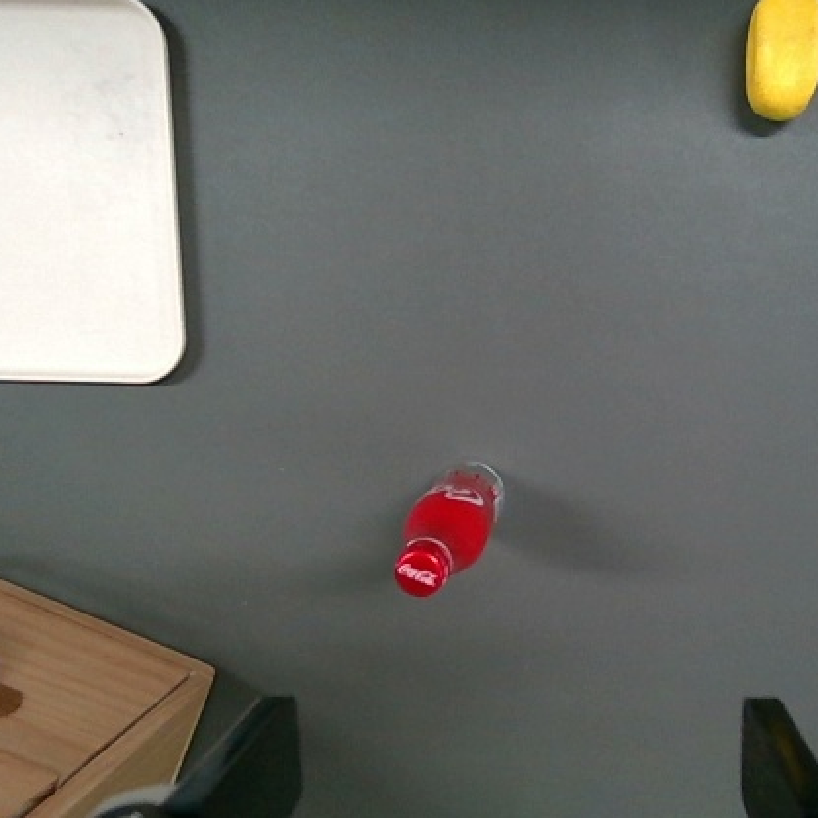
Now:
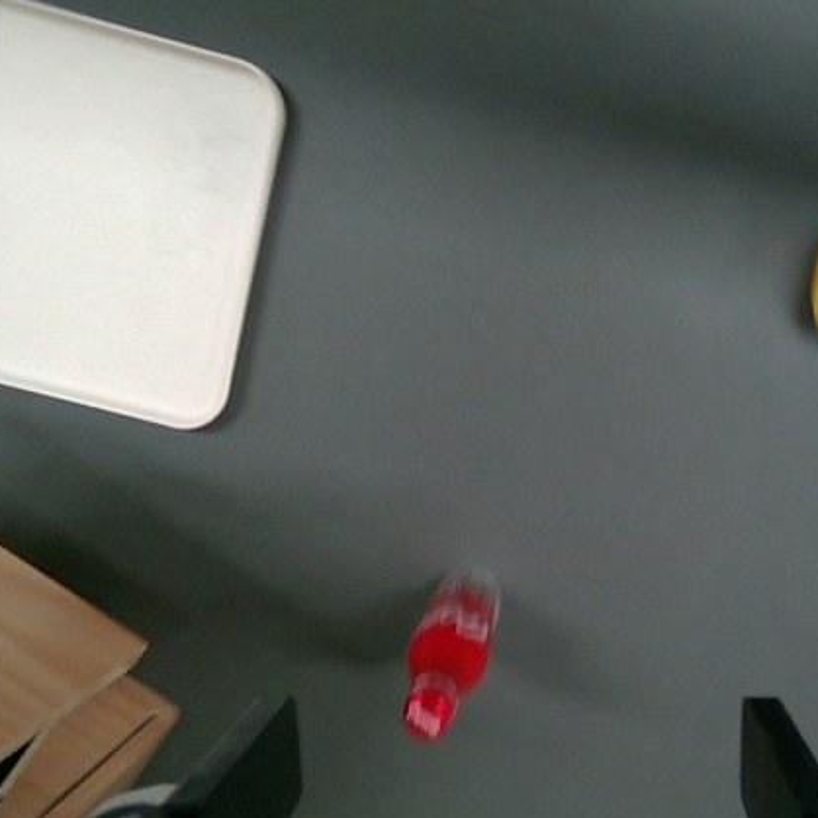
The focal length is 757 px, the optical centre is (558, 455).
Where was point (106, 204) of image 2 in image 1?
[21, 175]
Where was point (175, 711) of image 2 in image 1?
[210, 670]
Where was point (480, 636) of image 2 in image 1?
[473, 503]
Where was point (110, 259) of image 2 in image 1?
[39, 229]
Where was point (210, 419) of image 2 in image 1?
[173, 366]
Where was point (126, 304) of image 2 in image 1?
[65, 271]
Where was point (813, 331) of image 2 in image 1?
[754, 126]
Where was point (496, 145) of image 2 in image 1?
[383, 17]
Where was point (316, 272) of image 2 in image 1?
[239, 193]
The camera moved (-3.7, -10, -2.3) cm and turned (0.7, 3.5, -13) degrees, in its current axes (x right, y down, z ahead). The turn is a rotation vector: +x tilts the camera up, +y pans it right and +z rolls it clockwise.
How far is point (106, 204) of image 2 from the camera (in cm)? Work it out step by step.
Match in image 1: (21, 175)
Lens distortion: small
Without the rotation = (21, 175) rotated by (-0.7, -3.5, 13) degrees = (32, 50)
Parallax in y = 50 - 204 = -154 px
Pixels from centre = 50 - 455 = -405 px
Depth = (focal length * move down - pixels from centre * move ahead) / parallax = (757 * (-10) - (-405) * (-2.3)) / (-154) = (-7570 - 931.5) / (-154) = -8501.5 / (-154) = 55.2 cm
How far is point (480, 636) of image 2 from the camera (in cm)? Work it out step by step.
Match in image 1: (473, 503)
Lens distortion: small
Without the rotation = (473, 503) rotated by (-0.7, -3.5, 13) degrees = (416, 487)
Parallax in y = 487 - 636 = -149 px
Pixels from centre = 487 - 455 = 32 px
Depth = (focal length * move down - pixels from centre * move ahead) / parallax = (757 * (-10) - 32 * (-2.3)) / (-149) = (-7570 - (-73.6)) / (-149) = -7496.4 / (-149) = 50.3 cm
